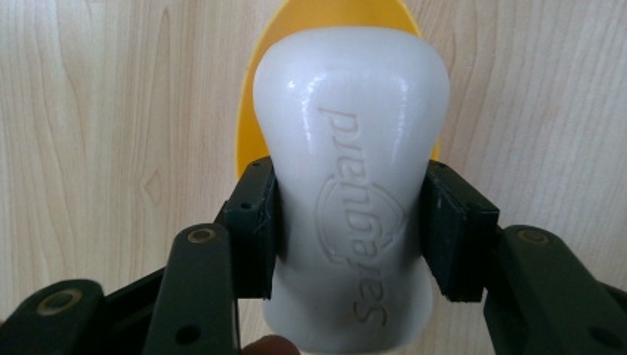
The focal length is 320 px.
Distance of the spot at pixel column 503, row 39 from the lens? It's about 15.0 centimeters away.
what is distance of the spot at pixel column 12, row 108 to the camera Depth: 19.7 centimeters.
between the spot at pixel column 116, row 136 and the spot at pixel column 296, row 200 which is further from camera The spot at pixel column 116, row 136 is further.
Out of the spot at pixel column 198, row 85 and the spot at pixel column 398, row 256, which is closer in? Going with the spot at pixel column 398, row 256.
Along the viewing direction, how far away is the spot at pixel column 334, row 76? 7.0 centimeters.
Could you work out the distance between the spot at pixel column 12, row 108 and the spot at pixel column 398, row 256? 24.5 centimeters or so.
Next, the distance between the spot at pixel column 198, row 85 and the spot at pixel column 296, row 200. ~12.7 centimeters
